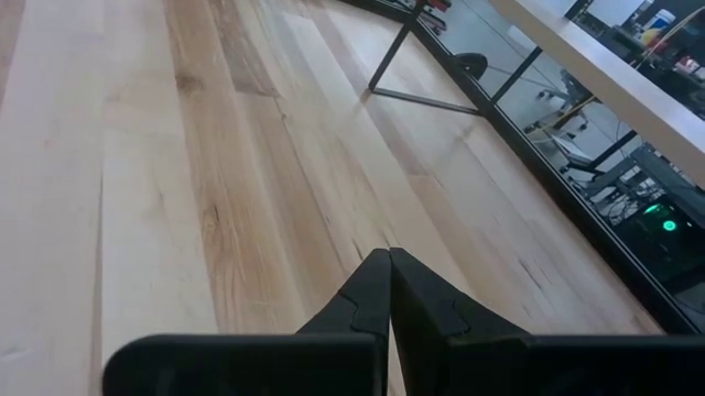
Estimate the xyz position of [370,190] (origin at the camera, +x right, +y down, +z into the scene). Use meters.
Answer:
(0.014, -0.007, 0.280)

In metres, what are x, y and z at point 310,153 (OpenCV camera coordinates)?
(-0.033, -0.036, 0.276)

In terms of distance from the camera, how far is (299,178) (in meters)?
0.252

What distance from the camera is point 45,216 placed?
0.525ft

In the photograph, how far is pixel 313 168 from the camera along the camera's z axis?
0.872ft

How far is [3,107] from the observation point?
0.608 ft

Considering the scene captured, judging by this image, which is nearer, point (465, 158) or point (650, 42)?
point (465, 158)

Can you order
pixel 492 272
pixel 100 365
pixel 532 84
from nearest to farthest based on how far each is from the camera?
pixel 100 365 → pixel 492 272 → pixel 532 84

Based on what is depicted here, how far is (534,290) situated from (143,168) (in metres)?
0.296

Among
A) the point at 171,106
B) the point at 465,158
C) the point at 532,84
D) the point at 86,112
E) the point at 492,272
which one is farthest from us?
the point at 532,84

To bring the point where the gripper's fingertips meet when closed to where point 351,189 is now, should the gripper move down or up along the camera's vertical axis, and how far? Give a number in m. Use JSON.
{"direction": "up", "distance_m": 0.026}

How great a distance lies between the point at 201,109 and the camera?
0.252 metres

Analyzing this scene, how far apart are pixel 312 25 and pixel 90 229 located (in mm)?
367

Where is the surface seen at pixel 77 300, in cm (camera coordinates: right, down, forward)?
(-11.3, 4.1, 14.4)

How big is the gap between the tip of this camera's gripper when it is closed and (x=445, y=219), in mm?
202

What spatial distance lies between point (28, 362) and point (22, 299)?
25 mm

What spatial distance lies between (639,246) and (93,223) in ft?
9.652

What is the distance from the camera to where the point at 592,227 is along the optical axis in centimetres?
39.8

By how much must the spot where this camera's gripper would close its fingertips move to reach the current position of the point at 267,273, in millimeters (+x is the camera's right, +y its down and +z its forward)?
(-57, 21, 83)

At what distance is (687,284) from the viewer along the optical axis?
2.151 metres

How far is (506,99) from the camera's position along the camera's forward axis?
0.499m

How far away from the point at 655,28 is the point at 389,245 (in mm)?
3274

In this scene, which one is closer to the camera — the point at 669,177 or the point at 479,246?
the point at 479,246

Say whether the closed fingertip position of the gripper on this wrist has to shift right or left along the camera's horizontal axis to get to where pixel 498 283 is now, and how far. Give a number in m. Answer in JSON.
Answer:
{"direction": "right", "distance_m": 0.102}

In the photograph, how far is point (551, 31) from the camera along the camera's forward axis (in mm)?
240

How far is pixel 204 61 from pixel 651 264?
286.7 cm

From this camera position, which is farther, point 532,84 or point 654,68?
point 532,84
